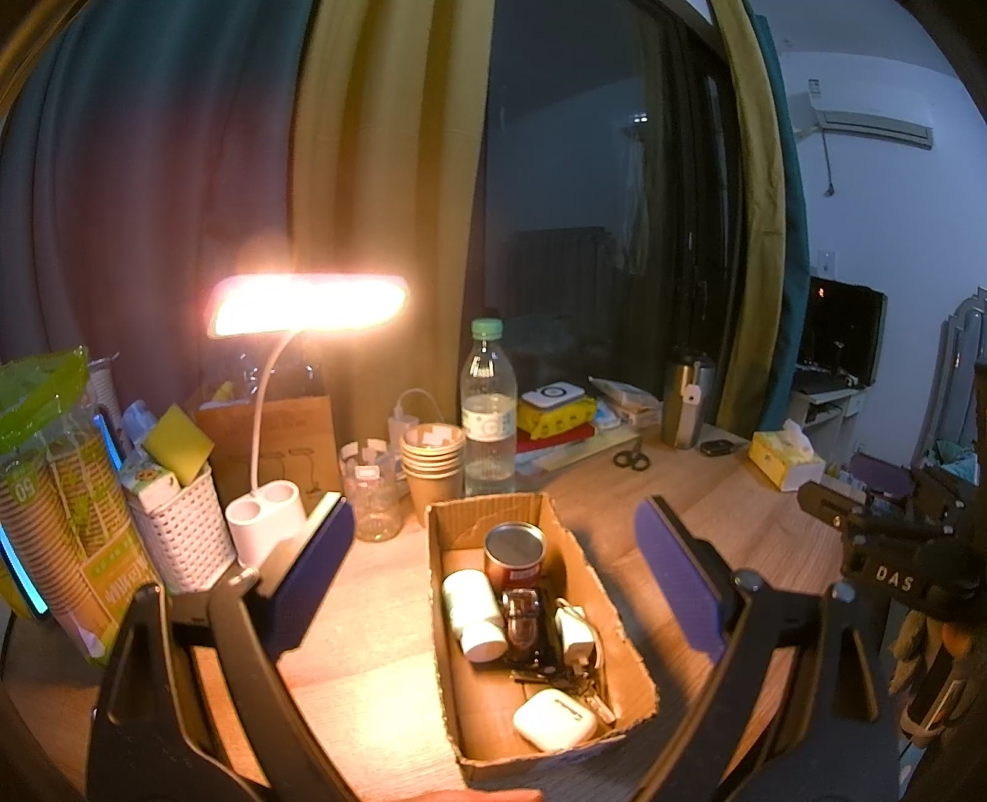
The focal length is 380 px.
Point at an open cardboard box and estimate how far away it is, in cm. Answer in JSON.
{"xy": [623, 642], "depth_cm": 20.6}
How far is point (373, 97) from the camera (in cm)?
37.4
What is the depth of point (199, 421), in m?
0.31
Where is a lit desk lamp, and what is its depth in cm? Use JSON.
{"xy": [266, 518], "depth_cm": 31.9}
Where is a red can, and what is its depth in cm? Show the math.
Position in the image: (515, 552)
Endpoints: (483, 560), (543, 560)
Size in pixels = 543 - 483 = 60 px
Physical size ≈ 5.0 cm
Distance from the camera = focal length · physical size / size in pixels = 380 · 5.0 / 60 = 31.7 cm
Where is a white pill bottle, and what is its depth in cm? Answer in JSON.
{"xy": [473, 612], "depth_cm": 26.4}
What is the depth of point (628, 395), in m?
0.67
